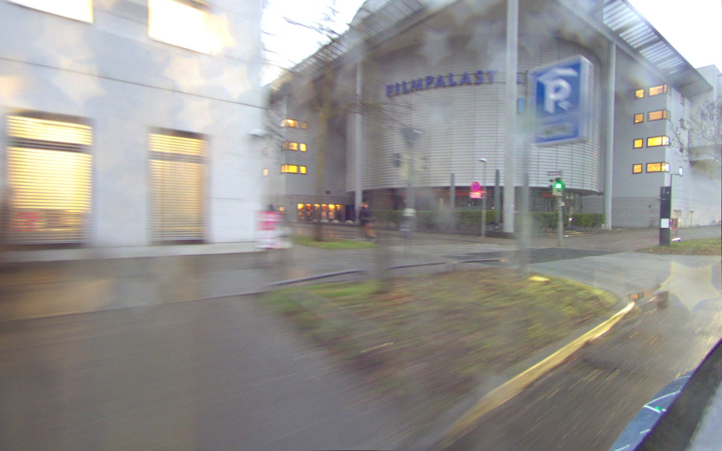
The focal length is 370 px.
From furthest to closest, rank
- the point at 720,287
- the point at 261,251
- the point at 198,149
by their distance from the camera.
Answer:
1. the point at 261,251
2. the point at 198,149
3. the point at 720,287

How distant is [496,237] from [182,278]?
1847 cm

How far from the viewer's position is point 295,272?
777 centimetres

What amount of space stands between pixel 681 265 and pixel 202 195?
48.0ft

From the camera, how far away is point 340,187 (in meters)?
54.0

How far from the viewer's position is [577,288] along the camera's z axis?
7.13 metres

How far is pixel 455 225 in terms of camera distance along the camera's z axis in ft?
87.4

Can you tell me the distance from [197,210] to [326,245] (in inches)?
174

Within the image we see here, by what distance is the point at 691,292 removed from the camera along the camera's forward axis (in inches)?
302

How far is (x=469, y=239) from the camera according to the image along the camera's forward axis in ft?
68.8

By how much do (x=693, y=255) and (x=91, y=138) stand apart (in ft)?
66.5

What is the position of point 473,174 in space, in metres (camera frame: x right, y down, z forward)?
(10.09, -3.87, 32.04)

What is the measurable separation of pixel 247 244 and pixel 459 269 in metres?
6.15

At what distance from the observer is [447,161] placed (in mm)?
32643

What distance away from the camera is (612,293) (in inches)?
270

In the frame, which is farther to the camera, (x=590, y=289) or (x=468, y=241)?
(x=468, y=241)

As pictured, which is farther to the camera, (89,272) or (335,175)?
(335,175)

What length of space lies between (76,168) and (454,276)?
29.1 feet

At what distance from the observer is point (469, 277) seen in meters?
7.46

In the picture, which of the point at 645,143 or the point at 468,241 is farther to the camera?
the point at 645,143

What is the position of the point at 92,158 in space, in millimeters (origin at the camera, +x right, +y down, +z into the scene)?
(-6169, -1403, 8721)

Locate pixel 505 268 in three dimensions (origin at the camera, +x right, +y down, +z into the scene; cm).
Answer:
(352, 108, 878)

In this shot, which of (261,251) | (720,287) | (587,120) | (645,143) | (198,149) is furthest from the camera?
(645,143)
